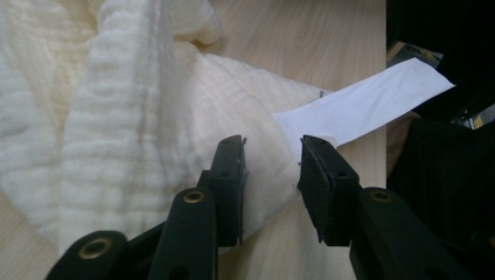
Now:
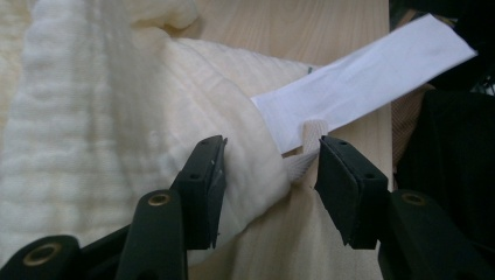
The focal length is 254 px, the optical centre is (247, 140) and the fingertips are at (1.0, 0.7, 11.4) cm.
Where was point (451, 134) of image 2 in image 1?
[433, 159]
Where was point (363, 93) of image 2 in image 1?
[364, 117]
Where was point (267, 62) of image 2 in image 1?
[285, 83]
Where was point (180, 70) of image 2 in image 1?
[209, 82]
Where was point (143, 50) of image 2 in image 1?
[176, 61]
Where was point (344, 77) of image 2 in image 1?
[349, 102]
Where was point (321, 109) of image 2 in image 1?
[329, 128]
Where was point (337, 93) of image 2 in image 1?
[343, 116]
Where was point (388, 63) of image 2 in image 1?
[385, 92]
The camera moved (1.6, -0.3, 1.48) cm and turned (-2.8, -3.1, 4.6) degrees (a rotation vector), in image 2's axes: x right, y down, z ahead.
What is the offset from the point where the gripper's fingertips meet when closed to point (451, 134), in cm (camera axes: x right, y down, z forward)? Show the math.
Same point in image 1: (433, 159)
Lens distortion: small
Corrected for the turn = (433, 159) rotated by (2.8, 3.1, -4.6) degrees = (455, 131)
Disparity in x = 455 - 451 = 4 px, too small to triangulate
Depth by eye ≈ 19.8 cm
Right of the camera = (x - centre x) × depth / focal length = (451 - 247) × 19.8 / 254 = 15.9 cm
Down from the camera = (y - centre y) × depth / focal length = (134 - 140) × 19.8 / 254 = -0.5 cm
Offset = (right, down, depth) - fingertips = (15.9, -0.5, 19.8) - (1.0, 0.7, 11.4) = (14.9, -1.2, 8.4) cm
Would closing now pinch that exact spot? no
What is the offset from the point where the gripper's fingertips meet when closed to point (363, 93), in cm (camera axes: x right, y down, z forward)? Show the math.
Same point in image 1: (364, 117)
Lens distortion: small
Corrected for the turn = (364, 117) rotated by (2.8, 3.1, -4.6) degrees = (379, 93)
Disparity in x = 379 - 363 = 16 px
Pixels from centre = 379 - 247 = 132 px
Depth = (focal length × move right - pixels from centre × move ahead) / disparity = (254 × 1.6 - 132 × 1.48) / 16 = (406.4 - 195.36) / 16 = 211.04 / 16 = 13.2 cm
Right of the camera = (x - centre x) × depth / focal length = (363 - 247) × 13.2 / 254 = 6.0 cm
Down from the camera = (y - centre y) × depth / focal length = (93 - 140) × 13.2 / 254 = -2.4 cm
Offset = (right, down, depth) - fingertips = (6.0, -2.4, 13.2) - (1.0, 0.7, 11.4) = (5.0, -3.1, 1.8) cm
Would closing now pinch that exact spot? no
